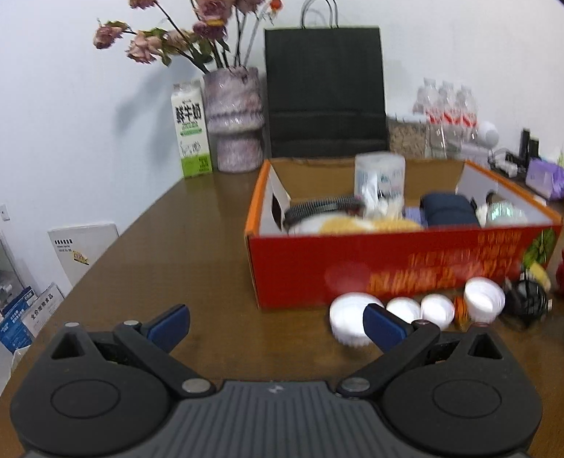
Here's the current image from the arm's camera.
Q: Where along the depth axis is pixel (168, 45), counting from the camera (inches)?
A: 17.6
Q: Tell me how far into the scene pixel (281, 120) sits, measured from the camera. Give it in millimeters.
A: 563
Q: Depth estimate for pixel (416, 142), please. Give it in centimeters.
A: 56.5
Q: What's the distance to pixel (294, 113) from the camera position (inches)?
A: 21.9
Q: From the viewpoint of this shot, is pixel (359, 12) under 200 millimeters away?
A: no
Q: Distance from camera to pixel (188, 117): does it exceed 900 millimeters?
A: no
